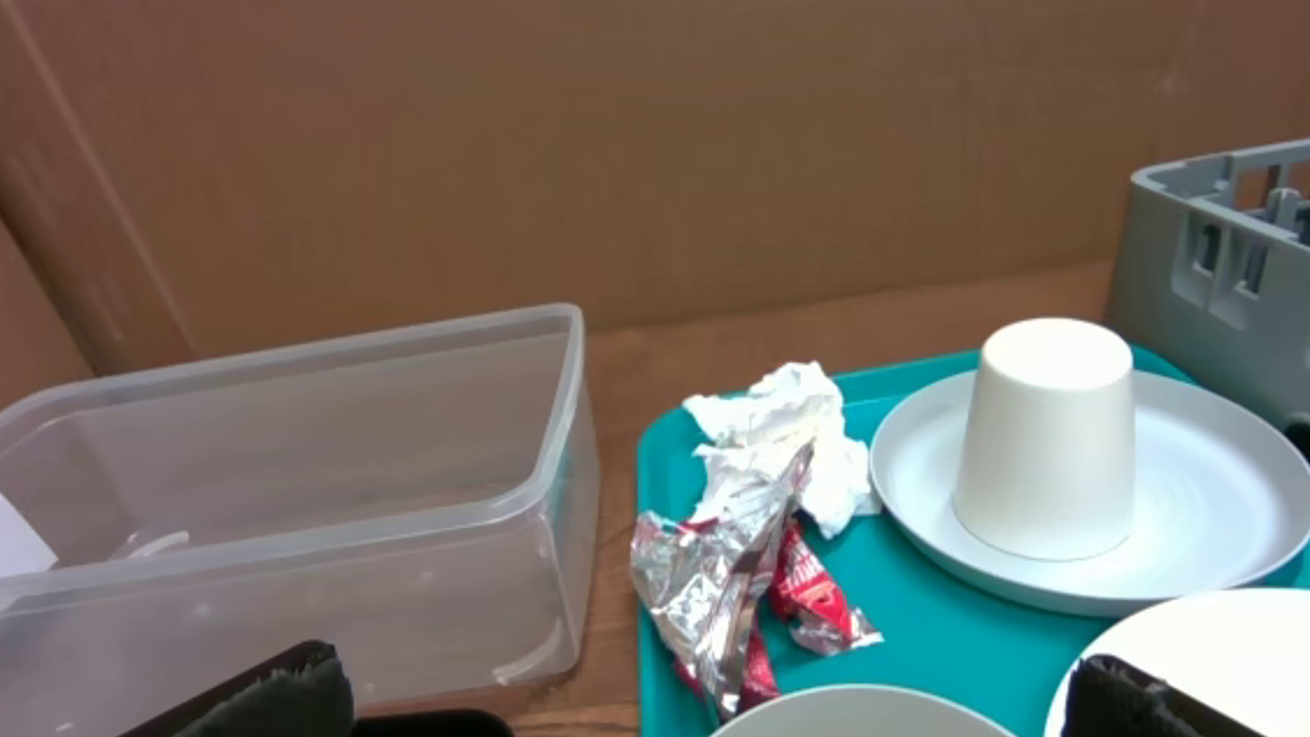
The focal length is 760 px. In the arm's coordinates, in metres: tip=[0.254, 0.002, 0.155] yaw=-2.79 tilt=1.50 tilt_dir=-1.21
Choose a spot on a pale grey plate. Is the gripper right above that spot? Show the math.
Pale grey plate: at (1227, 484)
Where the gripper would land: below the image
Offset right in the image ≈ 0.223 m
Offset up in the image ≈ 0.219 m
Image right, in the arm's axes = (cos(yaw), sin(yaw)) = (cos(-2.79), sin(-2.79)) = (-0.939, -0.344)
Image up, in the arm's axes = (-sin(yaw), cos(yaw)) = (0.344, -0.939)
Move = offset right × image right + offset up × image up = 0.223 × (-0.939, -0.344) + 0.219 × (0.344, -0.939) = (-0.134, -0.282) m
Goal = tip + move = (0.254, 0.002) + (-0.134, -0.282) = (0.120, -0.280) m
Distance to move = √((-0.134)² + (-0.282)²) = 0.312 m
Lined up (within 0.02 m)? 0.312 ≥ 0.02, so no
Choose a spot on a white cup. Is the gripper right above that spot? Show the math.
White cup: at (1045, 484)
Where the gripper would land: below the image
Offset right in the image ≈ 0.123 m
Offset up in the image ≈ 0.185 m
Image right, in the arm's axes = (cos(yaw), sin(yaw)) = (cos(-2.79), sin(-2.79)) = (-0.939, -0.344)
Image up, in the arm's axes = (-sin(yaw), cos(yaw)) = (0.344, -0.939)
Move = offset right × image right + offset up × image up = 0.123 × (-0.939, -0.344) + 0.185 × (0.344, -0.939) = (-0.052, -0.216) m
Goal = tip + move = (0.254, 0.002) + (-0.052, -0.216) = (0.202, -0.214) m
Distance to move = √((-0.052)² + (-0.216)²) = 0.222 m
Lined up (within 0.02 m)? 0.222 ≥ 0.02, so no
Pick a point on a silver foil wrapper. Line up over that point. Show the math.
Silver foil wrapper: at (703, 563)
Where the gripper would land: below the image
Offset right in the image ≈ -0.016 m
Offset up in the image ≈ 0.158 m
Image right, in the arm's axes = (cos(yaw), sin(yaw)) = (cos(-2.79), sin(-2.79)) = (-0.939, -0.344)
Image up, in the arm's axes = (-sin(yaw), cos(yaw)) = (0.344, -0.939)
Move = offset right × image right + offset up × image up = -0.016 × (-0.939, -0.344) + 0.158 × (0.344, -0.939) = (0.069, -0.143) m
Goal = tip + move = (0.254, 0.002) + (0.069, -0.143) = (0.323, -0.141) m
Distance to move = √(0.069² + (-0.143)²) = 0.159 m
Already lined up (within 0.02 m)? 0.159 ≥ 0.02, so no
